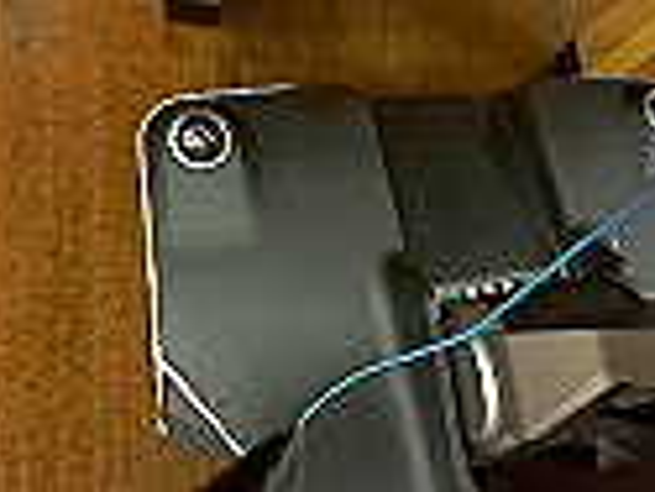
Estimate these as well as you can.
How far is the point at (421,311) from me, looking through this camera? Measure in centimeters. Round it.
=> It's roughly 41 centimeters from the lens.
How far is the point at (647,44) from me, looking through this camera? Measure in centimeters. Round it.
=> It's roughly 73 centimeters from the lens.
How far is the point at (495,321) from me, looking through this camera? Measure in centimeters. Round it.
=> It's roughly 35 centimeters from the lens.
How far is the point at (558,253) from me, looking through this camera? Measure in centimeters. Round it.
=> It's roughly 50 centimeters from the lens.
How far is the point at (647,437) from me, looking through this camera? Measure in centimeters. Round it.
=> It's roughly 27 centimeters from the lens.
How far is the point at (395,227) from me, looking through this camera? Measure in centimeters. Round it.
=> It's roughly 45 centimeters from the lens.
